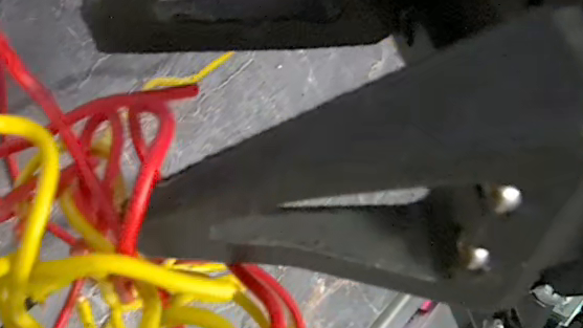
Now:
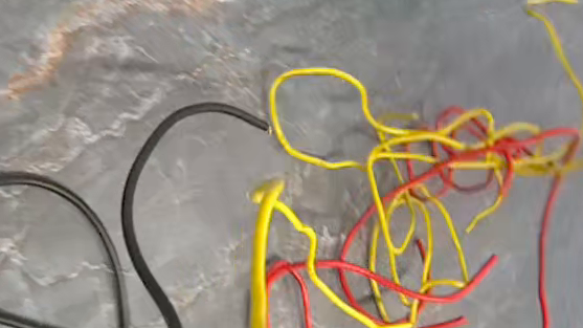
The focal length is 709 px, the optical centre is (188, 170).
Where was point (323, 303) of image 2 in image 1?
hidden
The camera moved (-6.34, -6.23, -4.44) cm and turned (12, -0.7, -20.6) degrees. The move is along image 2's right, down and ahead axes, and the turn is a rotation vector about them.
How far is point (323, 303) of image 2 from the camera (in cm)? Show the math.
Same point in image 1: hidden, so can't triangulate
Estimated depth ~ 33.6 cm
